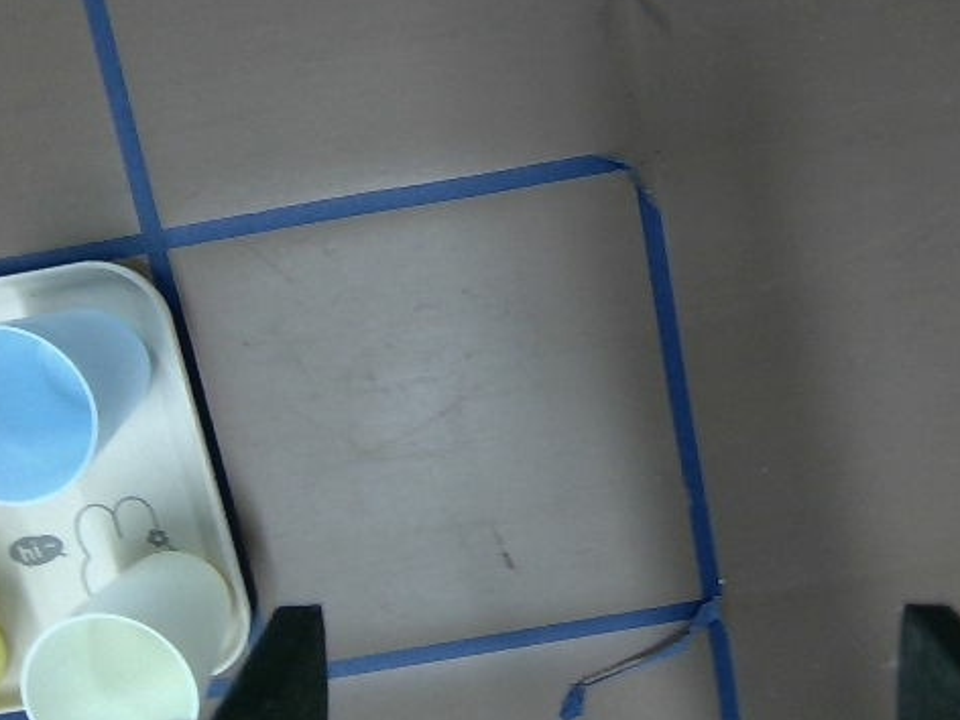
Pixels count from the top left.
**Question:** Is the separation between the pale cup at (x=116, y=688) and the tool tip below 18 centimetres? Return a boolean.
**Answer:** false

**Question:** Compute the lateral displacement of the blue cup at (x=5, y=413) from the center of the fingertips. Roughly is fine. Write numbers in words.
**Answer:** left: twenty-seven centimetres

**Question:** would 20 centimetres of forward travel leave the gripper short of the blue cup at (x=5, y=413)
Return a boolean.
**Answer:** true

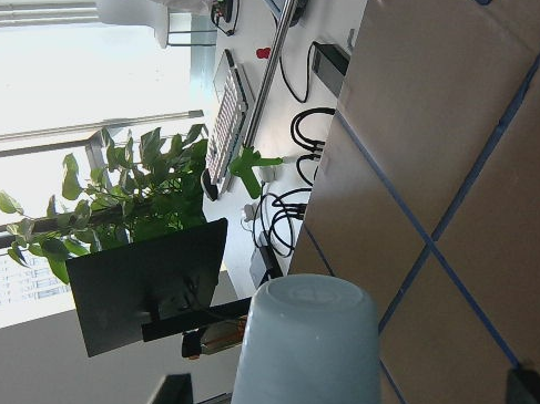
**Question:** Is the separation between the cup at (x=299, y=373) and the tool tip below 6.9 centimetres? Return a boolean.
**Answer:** true

